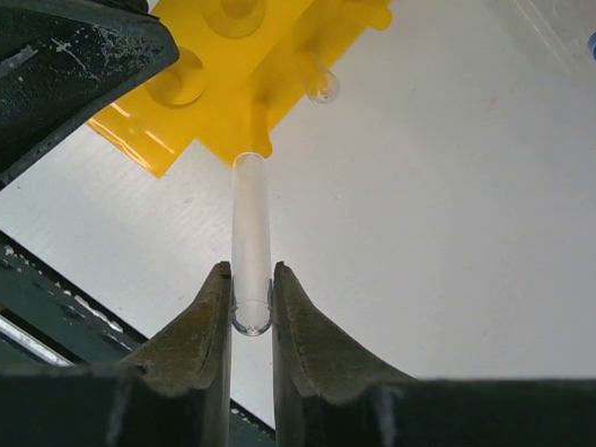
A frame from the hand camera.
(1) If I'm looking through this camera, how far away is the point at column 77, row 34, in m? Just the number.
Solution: 0.119
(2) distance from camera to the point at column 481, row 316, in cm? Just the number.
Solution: 34.2
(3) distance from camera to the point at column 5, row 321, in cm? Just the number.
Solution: 30.4
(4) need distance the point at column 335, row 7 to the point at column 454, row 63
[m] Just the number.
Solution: 0.074
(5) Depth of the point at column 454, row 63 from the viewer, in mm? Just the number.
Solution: 263
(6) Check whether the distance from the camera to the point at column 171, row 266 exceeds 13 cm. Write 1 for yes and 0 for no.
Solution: 1
